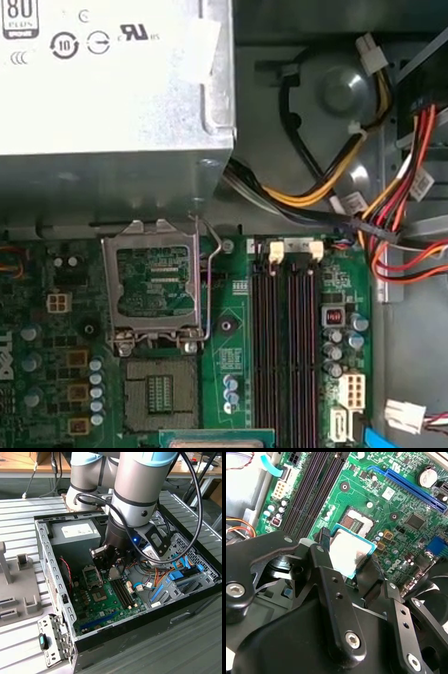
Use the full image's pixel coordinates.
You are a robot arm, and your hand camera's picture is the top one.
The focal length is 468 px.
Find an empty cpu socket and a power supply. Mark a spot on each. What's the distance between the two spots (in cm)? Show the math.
Empty cpu socket: pixel (161, 394), depth ≈ 25.3 cm
Power supply: pixel (19, 81), depth ≈ 11.1 cm
Difference across the image ≈ 11.1 cm
Depth difference = 25.3 - 11.1 = 14.2 cm
Distance = √(difference across the image² + depth difference²) = √(11.1² + 14.2²) = 18.0 cm
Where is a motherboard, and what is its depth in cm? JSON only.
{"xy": [32, 352], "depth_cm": 24.9}
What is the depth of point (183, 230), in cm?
22.7
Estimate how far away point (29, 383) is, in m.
0.252
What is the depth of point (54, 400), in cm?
25.2
